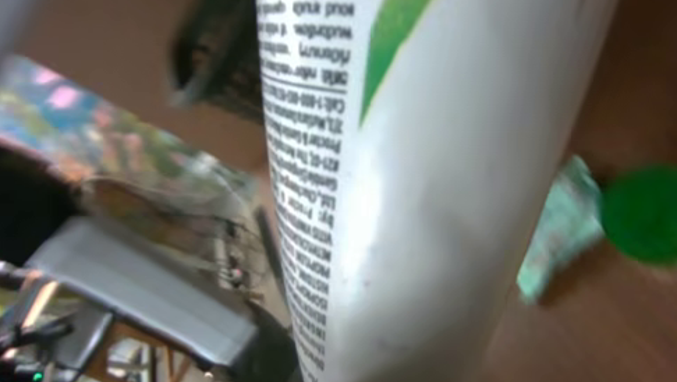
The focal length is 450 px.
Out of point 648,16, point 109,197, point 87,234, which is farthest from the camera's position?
point 109,197

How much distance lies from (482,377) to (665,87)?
320mm

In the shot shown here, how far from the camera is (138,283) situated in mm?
395

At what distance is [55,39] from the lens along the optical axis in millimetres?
757

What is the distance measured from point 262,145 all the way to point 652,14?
70.3 centimetres

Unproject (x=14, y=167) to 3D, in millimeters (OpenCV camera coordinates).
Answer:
(-226, -16, 330)

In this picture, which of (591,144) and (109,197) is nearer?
(591,144)

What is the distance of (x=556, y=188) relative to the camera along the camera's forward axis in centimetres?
40.2

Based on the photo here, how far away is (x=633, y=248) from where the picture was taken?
11.46 inches

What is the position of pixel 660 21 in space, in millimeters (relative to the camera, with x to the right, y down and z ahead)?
(319, -167, 426)

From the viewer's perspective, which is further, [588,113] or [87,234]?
[588,113]

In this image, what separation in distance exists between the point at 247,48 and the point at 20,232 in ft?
0.982

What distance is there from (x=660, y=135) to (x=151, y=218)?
2474 mm

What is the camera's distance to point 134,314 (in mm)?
398

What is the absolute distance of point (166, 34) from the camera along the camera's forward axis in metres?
0.781

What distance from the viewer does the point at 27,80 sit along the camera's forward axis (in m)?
2.291

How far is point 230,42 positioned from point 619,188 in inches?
16.09

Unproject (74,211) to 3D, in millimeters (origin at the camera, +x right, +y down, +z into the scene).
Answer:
(-200, 16, 356)

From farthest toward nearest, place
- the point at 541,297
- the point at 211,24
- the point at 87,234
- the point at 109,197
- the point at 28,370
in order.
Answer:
the point at 109,197
the point at 28,370
the point at 211,24
the point at 541,297
the point at 87,234

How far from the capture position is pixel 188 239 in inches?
100.83

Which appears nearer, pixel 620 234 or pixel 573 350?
pixel 620 234

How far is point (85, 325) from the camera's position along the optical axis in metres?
1.760

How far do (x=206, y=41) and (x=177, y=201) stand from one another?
85.74 inches
